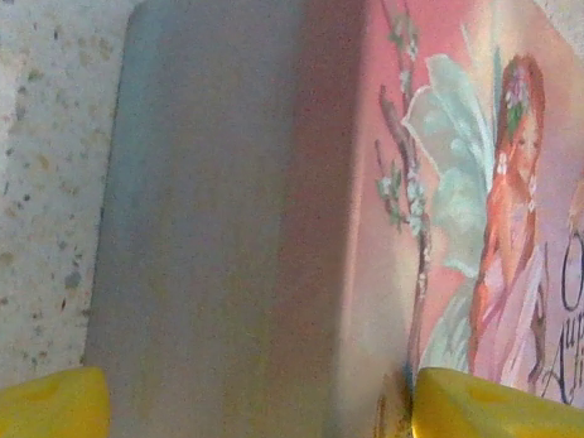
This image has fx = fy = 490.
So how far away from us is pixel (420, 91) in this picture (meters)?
0.096 m.

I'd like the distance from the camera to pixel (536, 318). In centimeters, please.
About 14.9 cm.

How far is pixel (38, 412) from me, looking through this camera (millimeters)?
69 mm.

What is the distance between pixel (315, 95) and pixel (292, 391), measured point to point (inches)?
Looks like 2.0 in.

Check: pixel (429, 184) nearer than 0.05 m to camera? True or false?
False.

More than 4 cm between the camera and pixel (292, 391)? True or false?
True.

